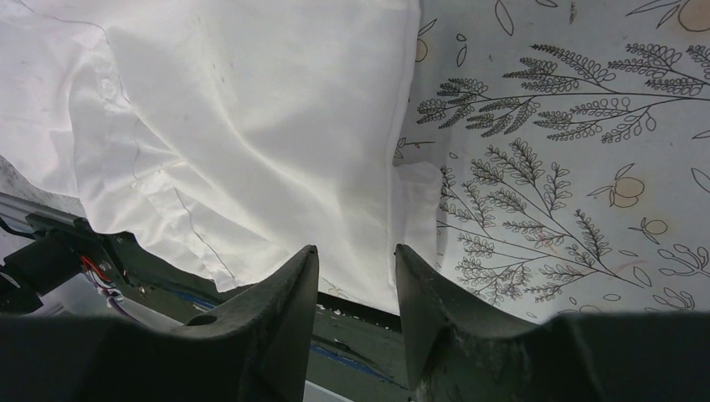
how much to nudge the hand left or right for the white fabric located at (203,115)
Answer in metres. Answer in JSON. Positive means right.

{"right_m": -0.090}

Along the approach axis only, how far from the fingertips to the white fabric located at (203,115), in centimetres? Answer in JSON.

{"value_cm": 9.4}

